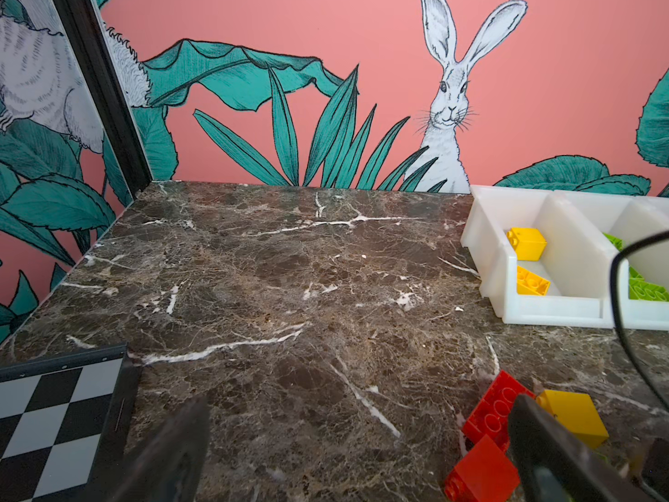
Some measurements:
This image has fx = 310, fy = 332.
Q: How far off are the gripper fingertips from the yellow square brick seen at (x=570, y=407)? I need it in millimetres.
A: About 249 millimetres
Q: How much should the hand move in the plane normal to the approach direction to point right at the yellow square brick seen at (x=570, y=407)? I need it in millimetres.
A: 176 millimetres to the right; 142 millimetres down
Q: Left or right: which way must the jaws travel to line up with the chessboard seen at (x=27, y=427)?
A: Left
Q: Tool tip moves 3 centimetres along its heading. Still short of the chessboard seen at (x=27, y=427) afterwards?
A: Yes
